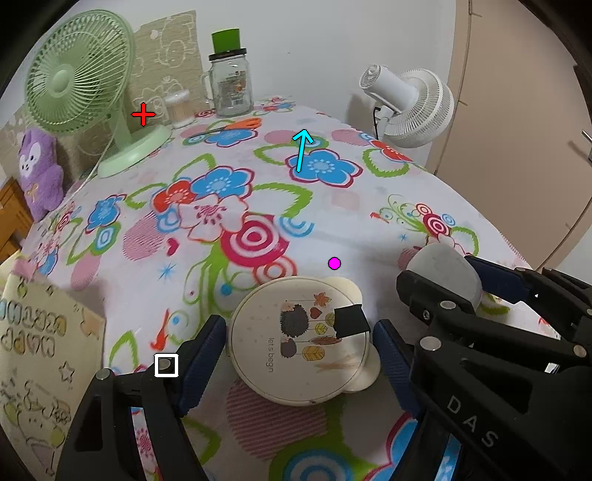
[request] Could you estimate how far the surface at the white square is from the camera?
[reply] 70 millimetres
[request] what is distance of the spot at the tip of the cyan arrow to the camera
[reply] 298 millimetres
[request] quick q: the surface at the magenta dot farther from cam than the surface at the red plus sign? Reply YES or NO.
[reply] NO
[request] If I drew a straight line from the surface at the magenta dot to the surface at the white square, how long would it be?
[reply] 123 millimetres
